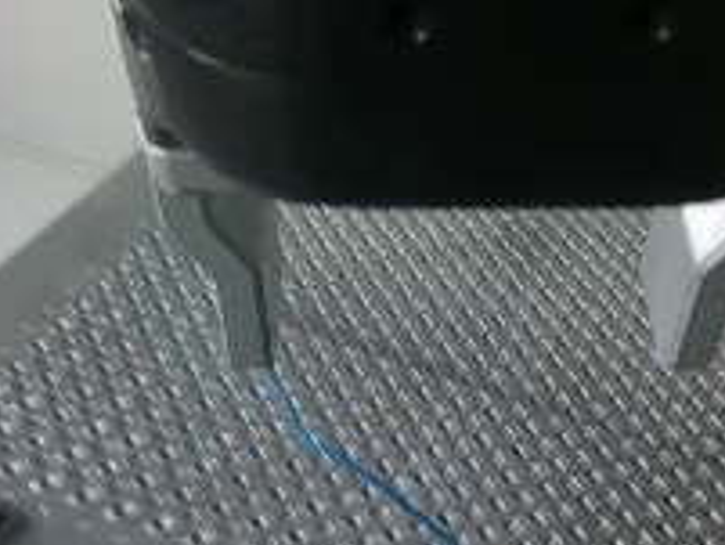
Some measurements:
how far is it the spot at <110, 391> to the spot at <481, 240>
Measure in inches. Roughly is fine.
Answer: The distance is about 11 inches.
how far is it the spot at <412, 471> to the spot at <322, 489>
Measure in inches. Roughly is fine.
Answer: The distance is about 2 inches.
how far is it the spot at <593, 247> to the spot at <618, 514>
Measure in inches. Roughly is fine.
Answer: The distance is about 9 inches.
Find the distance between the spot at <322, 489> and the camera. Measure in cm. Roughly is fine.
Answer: It's 53 centimetres away.
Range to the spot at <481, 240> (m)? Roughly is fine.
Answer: I'd say 0.72 metres.
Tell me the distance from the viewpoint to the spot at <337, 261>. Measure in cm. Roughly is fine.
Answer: Maybe 68 centimetres.
